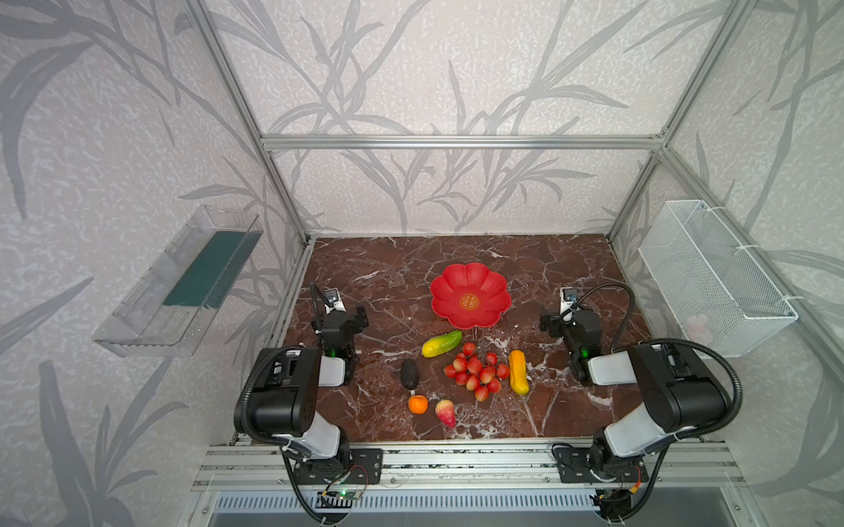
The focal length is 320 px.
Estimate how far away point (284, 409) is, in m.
0.453
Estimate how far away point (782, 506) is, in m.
0.666
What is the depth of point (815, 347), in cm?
57.0
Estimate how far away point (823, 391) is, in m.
0.590
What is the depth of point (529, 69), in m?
0.838
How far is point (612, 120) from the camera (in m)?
0.941
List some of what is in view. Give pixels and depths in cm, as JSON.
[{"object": "white wire mesh basket", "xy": [709, 308], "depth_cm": 80.2}, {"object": "green circuit board", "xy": [343, 494], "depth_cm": 72.2}, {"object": "aluminium frame crossbar", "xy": [626, 142], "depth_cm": 96.1}]
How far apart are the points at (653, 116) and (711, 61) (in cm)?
16.5
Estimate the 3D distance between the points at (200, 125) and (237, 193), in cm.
18.9
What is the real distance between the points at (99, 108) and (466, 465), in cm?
99.1
